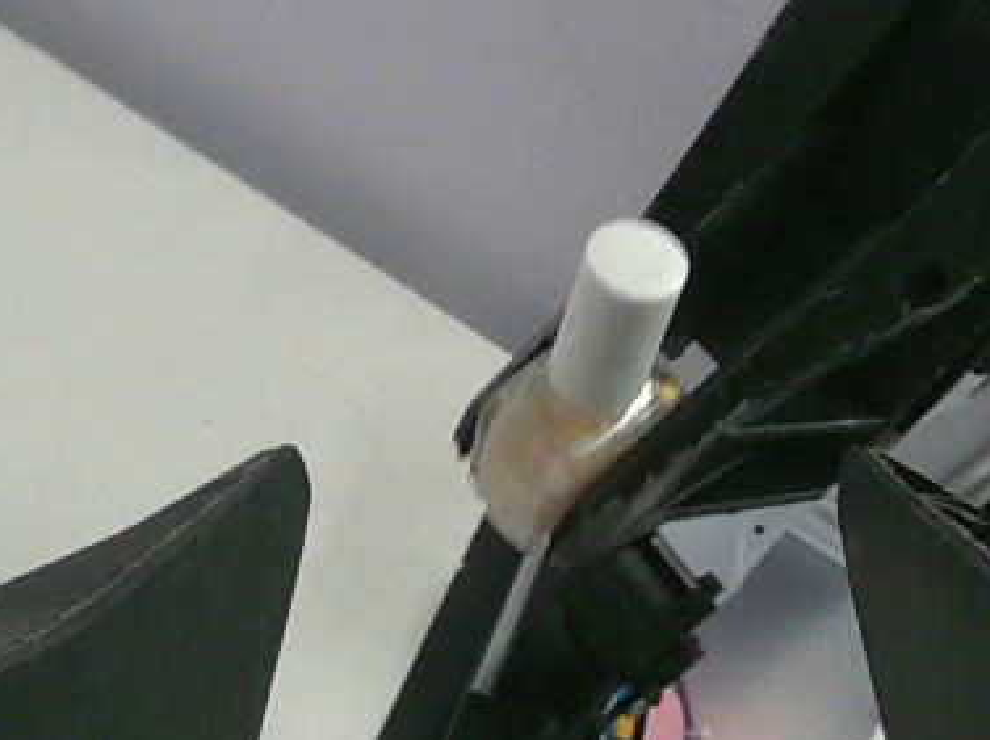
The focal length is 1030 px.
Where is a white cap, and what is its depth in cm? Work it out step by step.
Pixel: (636, 268)
Edges: (571, 301), (665, 332)
Size in the image = sqrt((665 - 571)**2 + (332 - 301)**2) = 99 px
Real size ~ 1.5 cm
Distance = focal length * real size / size in the image = 1030 * 1.5 / 99 = 15.6 cm
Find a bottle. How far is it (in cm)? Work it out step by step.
Pixel: (560, 421)
Edges: (543, 358), (650, 424)
Size in the image = sqrt((650 - 543)**2 + (424 - 358)**2) = 126 px
Real size ~ 2.2 cm
Distance = focal length * real size / size in the image = 1030 * 2.2 / 126 = 18.0 cm
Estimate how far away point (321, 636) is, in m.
0.579
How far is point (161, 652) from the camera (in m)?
0.100
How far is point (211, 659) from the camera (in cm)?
11.3
